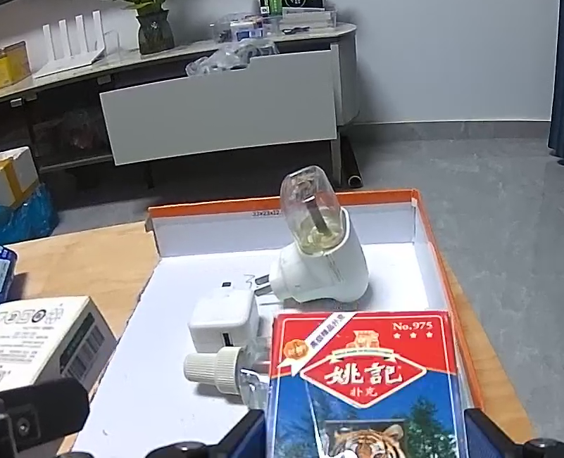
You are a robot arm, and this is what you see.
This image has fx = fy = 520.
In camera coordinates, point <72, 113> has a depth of 59.5 inches.
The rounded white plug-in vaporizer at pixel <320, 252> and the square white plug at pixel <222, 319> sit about 3.0 inches from each other.
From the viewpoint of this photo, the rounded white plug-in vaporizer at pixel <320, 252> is 13.3 inches away.
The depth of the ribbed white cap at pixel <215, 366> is 11.7 inches.
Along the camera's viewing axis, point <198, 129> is 53.0 inches out.
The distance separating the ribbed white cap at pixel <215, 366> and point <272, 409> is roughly 6.6 inches.
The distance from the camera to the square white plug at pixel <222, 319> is 12.9 inches.
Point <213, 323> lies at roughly 12.9 inches from the camera.
